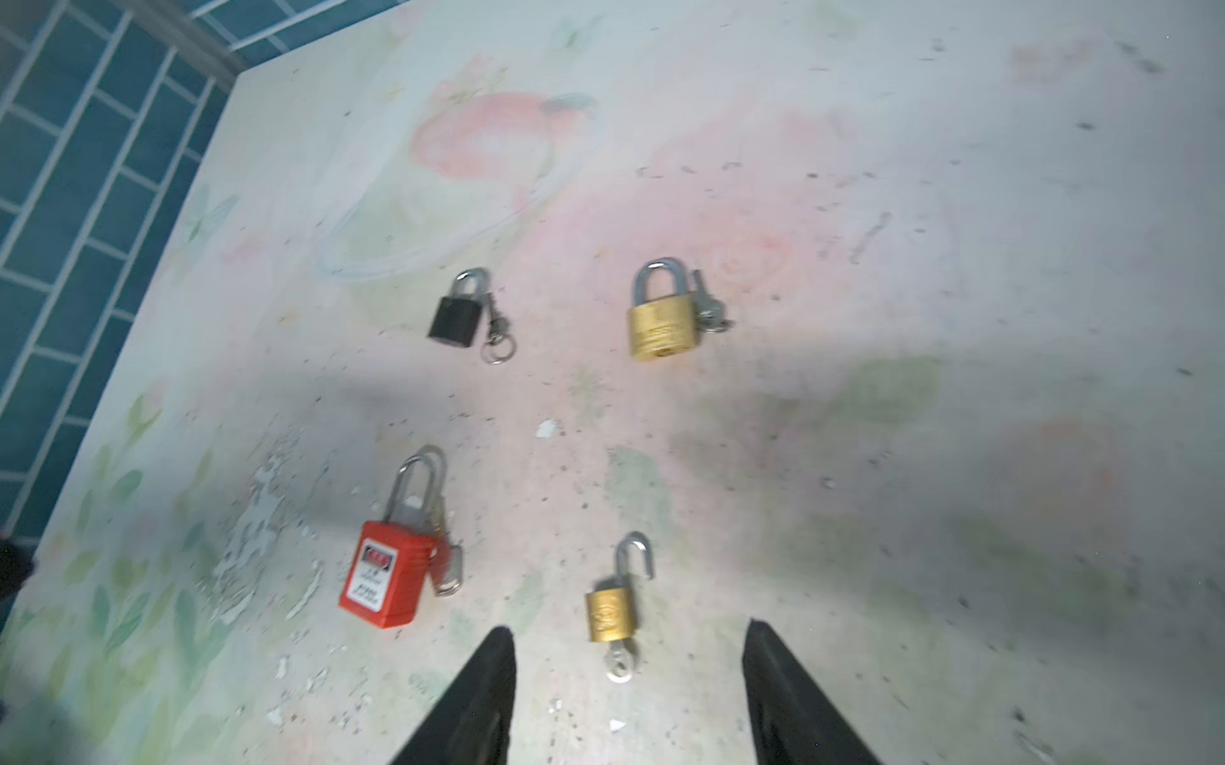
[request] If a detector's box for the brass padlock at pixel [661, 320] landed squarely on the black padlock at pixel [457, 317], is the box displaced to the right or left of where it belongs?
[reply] Left.
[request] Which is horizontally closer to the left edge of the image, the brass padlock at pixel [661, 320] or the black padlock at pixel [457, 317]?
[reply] The black padlock.
